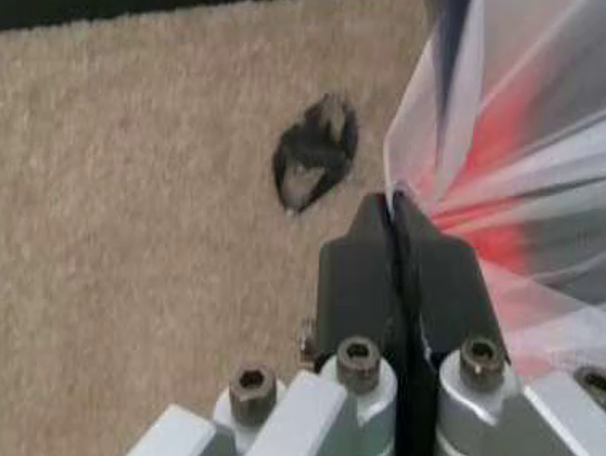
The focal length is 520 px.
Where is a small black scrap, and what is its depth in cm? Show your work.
Pixel: (315, 156)
Endpoints: (278, 190), (354, 114)
Span in the image = sqrt((354 - 278)**2 + (190 - 114)**2) = 107 px
Real span ~ 9.6 cm
Depth = focal length * real span / span in the image = 520 * 9.6 / 107 = 46.7 cm
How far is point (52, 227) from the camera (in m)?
0.434
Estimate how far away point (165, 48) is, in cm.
49.6
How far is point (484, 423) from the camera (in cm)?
8.3
